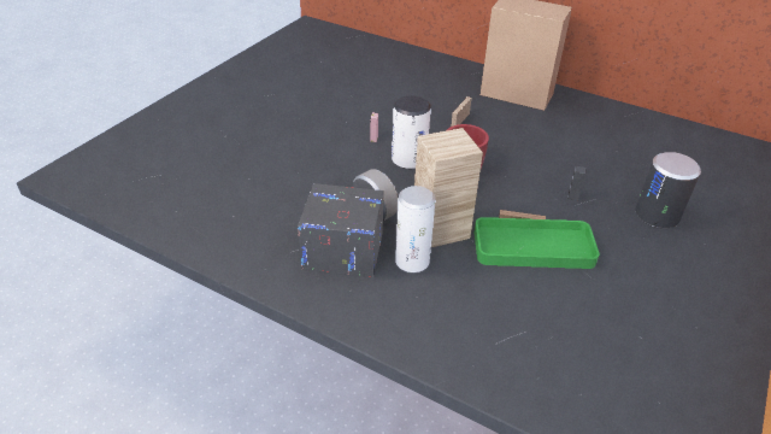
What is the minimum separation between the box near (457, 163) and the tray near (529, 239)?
About 0.8 cm
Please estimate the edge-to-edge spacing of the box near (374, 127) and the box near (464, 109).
About 15.2 cm
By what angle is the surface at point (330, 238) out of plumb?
About 0°
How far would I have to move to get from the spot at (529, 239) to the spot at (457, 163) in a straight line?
About 20.7 cm
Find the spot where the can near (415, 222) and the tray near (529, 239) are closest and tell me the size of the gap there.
About 7.7 cm
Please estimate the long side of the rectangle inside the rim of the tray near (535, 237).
About 18.1 cm
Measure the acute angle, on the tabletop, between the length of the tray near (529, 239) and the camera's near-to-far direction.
About 90°
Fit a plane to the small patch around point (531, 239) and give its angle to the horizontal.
About 0°
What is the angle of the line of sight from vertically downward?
About 50°
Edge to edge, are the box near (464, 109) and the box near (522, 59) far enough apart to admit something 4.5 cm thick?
Yes
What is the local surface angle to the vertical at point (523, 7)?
About 88°
